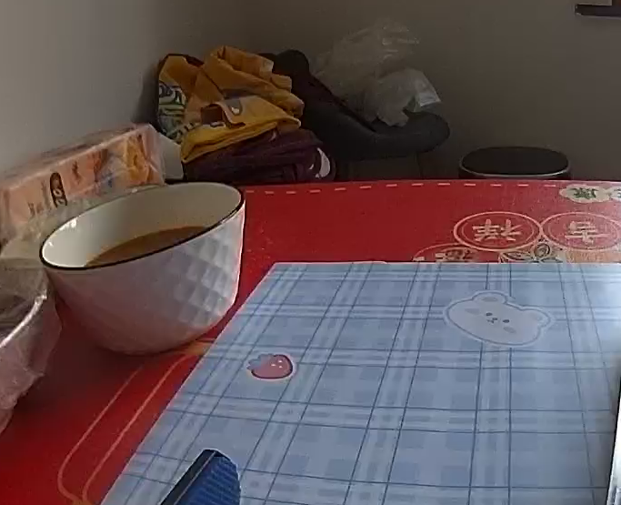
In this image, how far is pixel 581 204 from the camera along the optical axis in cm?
48.3

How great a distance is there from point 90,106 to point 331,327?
650 mm

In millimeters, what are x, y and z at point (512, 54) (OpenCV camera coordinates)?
(430, -454, 1143)

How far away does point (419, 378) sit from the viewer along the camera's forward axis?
28.7 cm

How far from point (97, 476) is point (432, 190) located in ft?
1.409

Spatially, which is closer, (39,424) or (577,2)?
(39,424)

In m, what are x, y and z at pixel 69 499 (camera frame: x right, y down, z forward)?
(-0.127, 0.116, 0.242)

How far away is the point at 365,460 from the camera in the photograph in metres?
0.237

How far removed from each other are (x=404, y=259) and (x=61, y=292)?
24.9cm

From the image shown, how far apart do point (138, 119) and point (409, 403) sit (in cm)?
81.4

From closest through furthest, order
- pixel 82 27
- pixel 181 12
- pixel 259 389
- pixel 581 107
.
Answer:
pixel 259 389 → pixel 82 27 → pixel 181 12 → pixel 581 107

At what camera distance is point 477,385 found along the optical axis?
0.270 m

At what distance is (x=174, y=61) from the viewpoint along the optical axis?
3.139 ft

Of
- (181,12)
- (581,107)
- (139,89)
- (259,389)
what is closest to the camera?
(259,389)

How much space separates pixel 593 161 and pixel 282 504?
3.915 ft

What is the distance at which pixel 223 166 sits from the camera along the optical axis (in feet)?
2.533

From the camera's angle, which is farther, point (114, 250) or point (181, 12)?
point (181, 12)

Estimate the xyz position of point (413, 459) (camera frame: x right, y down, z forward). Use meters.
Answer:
(0.043, 0.091, 0.233)

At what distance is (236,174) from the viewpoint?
77.5 cm

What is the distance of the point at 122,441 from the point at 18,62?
1.992ft

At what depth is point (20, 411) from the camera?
12.45 inches

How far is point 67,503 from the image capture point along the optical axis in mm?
239

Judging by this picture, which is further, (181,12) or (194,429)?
(181,12)
